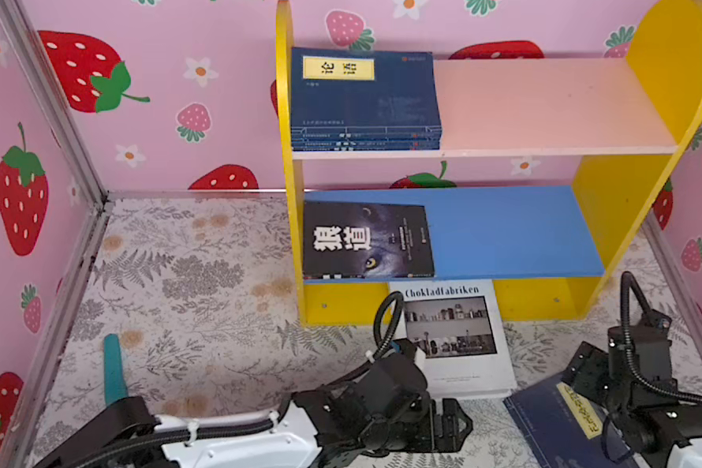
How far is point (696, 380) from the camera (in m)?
0.97
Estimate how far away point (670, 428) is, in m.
0.59
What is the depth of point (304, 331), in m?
1.03
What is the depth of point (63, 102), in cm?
109.1
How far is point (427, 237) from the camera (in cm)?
96.1
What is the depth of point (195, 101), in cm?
110.9
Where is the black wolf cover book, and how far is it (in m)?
(344, 240), 0.953 m
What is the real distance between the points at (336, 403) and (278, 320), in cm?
39.6
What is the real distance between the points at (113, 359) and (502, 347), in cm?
65.9
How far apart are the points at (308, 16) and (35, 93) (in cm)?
51.1
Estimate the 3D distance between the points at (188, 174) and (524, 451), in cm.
84.5
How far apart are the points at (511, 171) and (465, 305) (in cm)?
38.7
